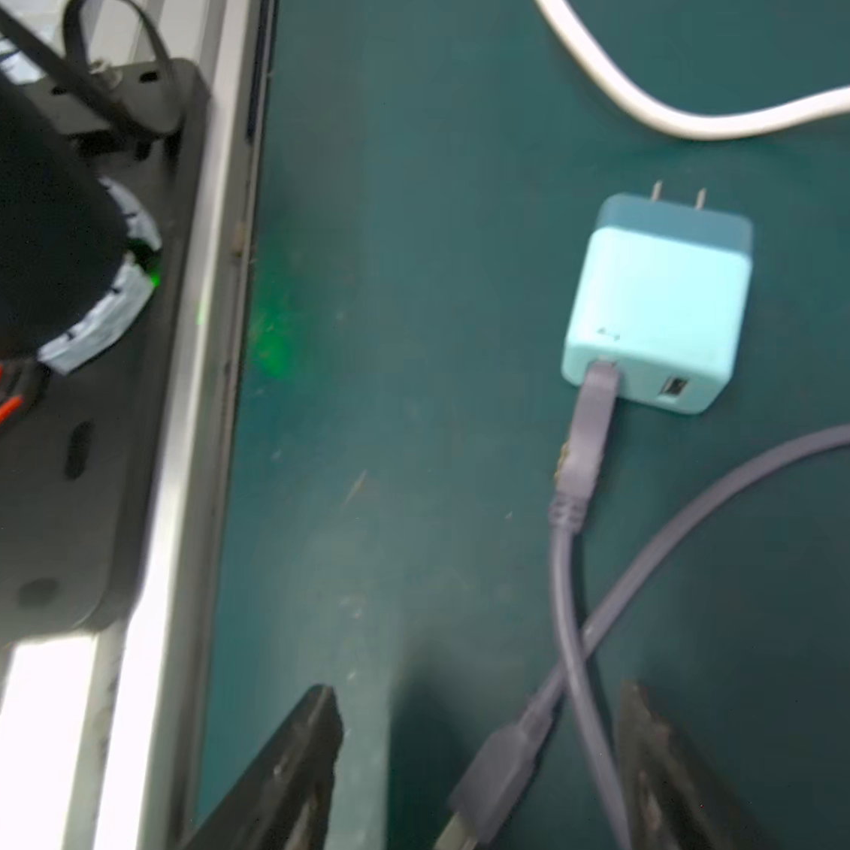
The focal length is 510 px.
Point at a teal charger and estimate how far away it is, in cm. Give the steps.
Pixel: (659, 305)
Edge pixels: (578, 287), (742, 320)
Size in pixels = sqrt((742 - 578)^2 + (320 - 287)^2) = 167 px
Actual size ≈ 3.9 cm
Distance from the camera = focal length * actual size / size in pixels = 510 * 3.9 / 167 = 11.9 cm
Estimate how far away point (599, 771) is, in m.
0.110
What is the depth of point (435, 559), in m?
0.130
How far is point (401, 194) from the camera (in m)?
0.179
